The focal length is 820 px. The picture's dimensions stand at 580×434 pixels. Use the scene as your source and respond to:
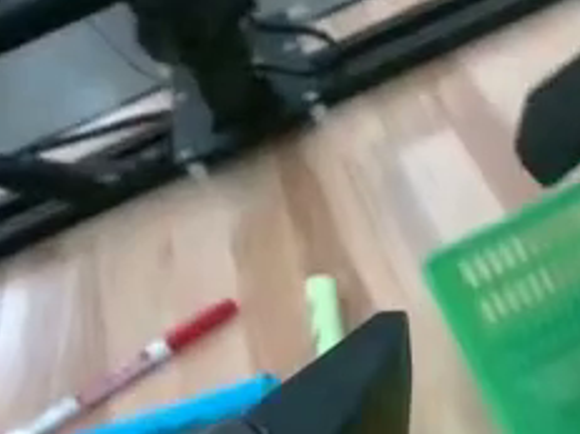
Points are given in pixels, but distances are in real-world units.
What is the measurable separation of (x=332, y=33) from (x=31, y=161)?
0.268 m

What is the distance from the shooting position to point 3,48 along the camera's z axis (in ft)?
3.562

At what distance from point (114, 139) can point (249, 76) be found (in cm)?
17.2

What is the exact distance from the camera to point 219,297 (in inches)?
21.71

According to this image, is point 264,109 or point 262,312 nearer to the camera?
point 262,312

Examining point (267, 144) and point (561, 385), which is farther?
point (267, 144)

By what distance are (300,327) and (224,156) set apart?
229 mm

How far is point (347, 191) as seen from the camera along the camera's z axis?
1.898 ft

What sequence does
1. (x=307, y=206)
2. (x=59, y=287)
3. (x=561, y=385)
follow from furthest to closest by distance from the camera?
1. (x=59, y=287)
2. (x=307, y=206)
3. (x=561, y=385)

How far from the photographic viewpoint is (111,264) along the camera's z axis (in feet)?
2.100

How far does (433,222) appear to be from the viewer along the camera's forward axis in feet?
1.680

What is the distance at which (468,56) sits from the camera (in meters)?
0.652

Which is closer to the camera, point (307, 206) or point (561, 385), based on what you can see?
point (561, 385)

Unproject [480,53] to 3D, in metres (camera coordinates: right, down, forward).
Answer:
(0.154, -0.132, 0.644)

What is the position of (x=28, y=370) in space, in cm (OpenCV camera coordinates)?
(-16.3, 9.9, 58.2)

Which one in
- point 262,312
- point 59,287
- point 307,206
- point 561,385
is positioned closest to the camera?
point 561,385

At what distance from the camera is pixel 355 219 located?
54.8 cm

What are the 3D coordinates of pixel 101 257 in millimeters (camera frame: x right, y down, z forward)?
(-133, 29, 652)

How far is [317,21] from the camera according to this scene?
0.795m

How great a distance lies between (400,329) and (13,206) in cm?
67.7

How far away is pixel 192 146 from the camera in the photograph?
0.677 metres

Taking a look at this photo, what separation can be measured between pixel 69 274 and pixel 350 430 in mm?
599

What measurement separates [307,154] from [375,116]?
0.060 meters
